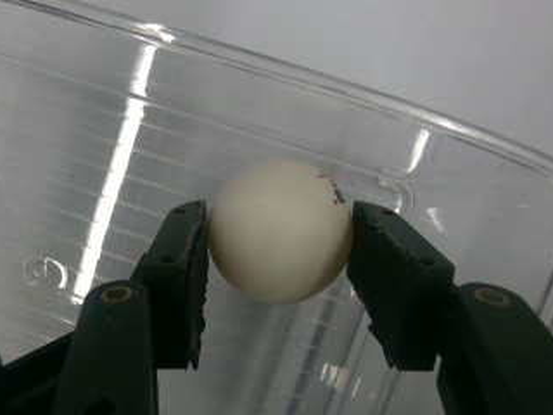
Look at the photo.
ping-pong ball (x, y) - (279,229)
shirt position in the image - not in the image
